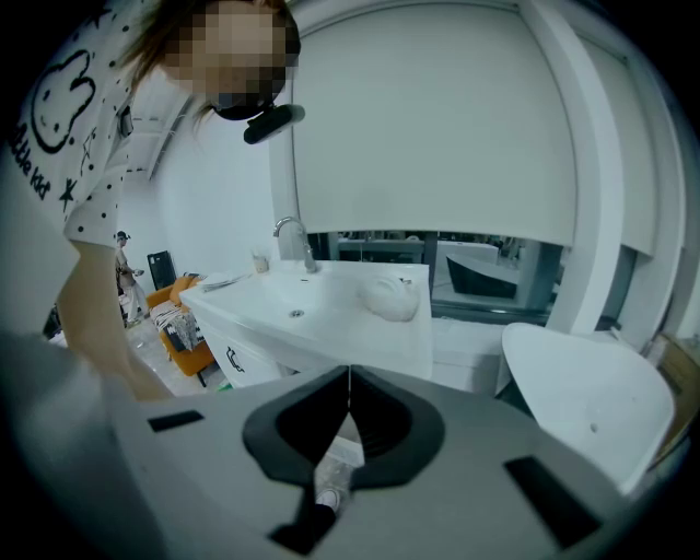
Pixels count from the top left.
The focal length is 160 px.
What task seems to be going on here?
Possibly cleaning a sink
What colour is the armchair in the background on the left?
Orange
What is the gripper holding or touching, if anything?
It seems to be holding a scraper-like tool with a clear, pale handle.
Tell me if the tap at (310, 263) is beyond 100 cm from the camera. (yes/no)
No.
